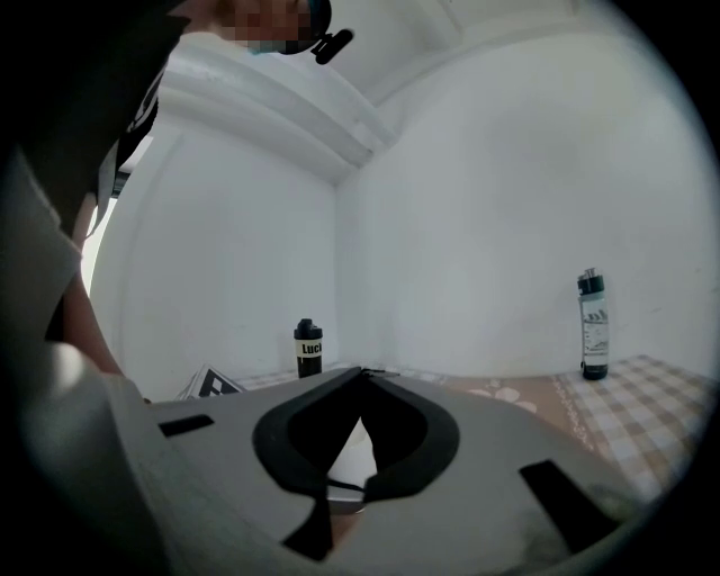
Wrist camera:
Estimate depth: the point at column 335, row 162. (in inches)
35.2 inches or so.

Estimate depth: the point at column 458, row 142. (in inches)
19.8 inches or so.

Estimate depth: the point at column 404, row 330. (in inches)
24.5 inches or so.

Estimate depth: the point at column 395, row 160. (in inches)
28.3 inches or so.

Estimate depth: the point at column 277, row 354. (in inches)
25.6 inches or so.

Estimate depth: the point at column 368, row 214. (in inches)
32.0 inches or so.

